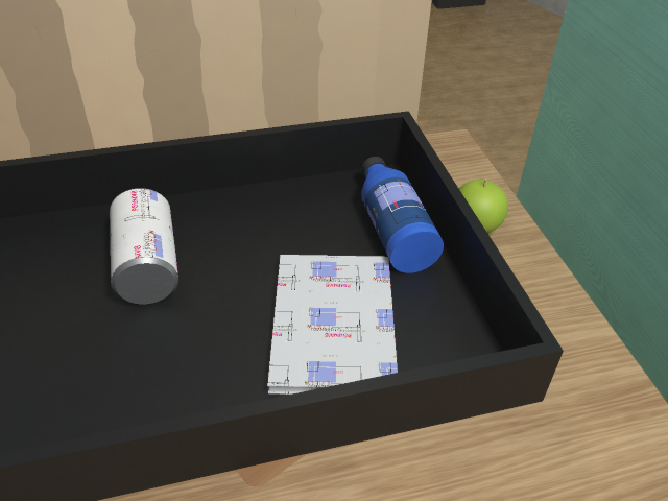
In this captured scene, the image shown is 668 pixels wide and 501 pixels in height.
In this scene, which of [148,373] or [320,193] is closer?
[148,373]

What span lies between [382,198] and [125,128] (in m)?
0.515

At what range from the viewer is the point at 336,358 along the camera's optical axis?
2.047 ft

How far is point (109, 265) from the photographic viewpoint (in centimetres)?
72.8

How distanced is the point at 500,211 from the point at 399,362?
0.227 metres

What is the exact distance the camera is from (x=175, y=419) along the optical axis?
50.4 cm

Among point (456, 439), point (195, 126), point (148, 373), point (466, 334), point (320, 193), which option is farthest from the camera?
point (195, 126)

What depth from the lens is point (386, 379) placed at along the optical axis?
535mm

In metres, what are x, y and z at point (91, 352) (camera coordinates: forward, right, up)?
(0.639, -0.237, -0.099)

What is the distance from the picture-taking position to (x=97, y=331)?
25.93 inches

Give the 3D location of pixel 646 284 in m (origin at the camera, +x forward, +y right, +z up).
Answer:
(0.800, 0.382, -0.041)

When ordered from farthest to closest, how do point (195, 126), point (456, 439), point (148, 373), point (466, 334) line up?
point (195, 126) > point (466, 334) > point (148, 373) > point (456, 439)

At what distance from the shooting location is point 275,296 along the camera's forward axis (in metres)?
0.698

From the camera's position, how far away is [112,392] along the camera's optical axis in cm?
60.6

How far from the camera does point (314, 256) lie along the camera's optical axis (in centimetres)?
72.7

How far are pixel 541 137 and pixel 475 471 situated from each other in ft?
1.928

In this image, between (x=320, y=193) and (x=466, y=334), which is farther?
(x=320, y=193)

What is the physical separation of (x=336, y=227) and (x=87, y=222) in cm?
29.7

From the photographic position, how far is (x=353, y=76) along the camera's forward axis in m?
1.088

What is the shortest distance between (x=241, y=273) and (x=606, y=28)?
1.741 feet

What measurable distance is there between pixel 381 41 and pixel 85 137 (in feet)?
1.633

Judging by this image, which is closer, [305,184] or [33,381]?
[33,381]

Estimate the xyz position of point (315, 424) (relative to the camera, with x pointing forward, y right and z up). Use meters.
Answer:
(0.539, -0.015, -0.143)
